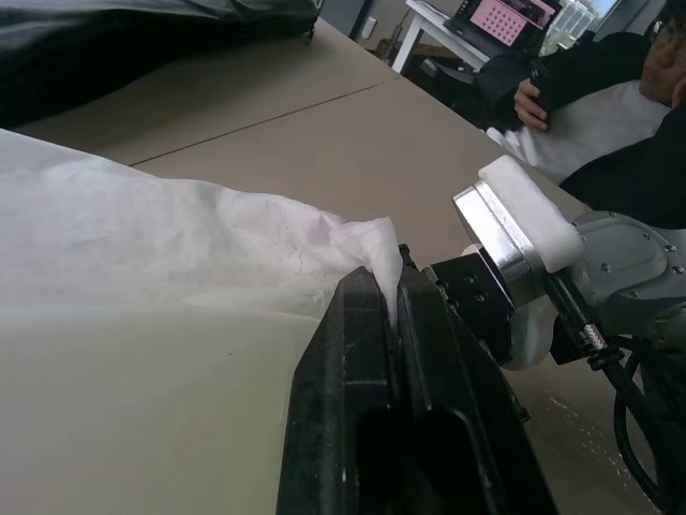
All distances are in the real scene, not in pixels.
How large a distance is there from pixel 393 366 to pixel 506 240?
8.2 cm

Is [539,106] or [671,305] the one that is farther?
[539,106]

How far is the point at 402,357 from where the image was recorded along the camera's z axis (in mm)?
67

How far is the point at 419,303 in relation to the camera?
0.07 m

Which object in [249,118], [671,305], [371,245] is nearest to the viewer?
[371,245]

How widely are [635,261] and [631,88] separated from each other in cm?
90.6

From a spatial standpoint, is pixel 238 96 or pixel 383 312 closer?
pixel 383 312

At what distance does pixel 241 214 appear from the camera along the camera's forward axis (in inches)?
5.38

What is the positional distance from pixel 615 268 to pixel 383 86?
1.363 ft

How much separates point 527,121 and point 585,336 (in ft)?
3.08

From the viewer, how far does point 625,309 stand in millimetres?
209

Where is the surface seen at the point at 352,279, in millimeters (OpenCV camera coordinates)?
(2, 4, 83)

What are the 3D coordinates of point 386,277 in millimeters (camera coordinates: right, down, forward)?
(8, 4, 82)

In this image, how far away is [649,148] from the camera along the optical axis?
849 millimetres

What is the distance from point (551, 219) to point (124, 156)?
246 millimetres

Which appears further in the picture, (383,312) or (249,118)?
(249,118)

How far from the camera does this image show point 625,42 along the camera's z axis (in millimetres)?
908

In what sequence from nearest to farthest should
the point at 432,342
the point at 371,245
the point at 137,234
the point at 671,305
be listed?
the point at 432,342
the point at 371,245
the point at 137,234
the point at 671,305

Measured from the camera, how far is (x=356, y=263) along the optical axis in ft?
0.34

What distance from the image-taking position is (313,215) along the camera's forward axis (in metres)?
0.12

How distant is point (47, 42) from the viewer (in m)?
0.25

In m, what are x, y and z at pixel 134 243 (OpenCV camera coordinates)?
(-0.063, -0.005, 0.127)

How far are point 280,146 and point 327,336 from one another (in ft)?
1.00
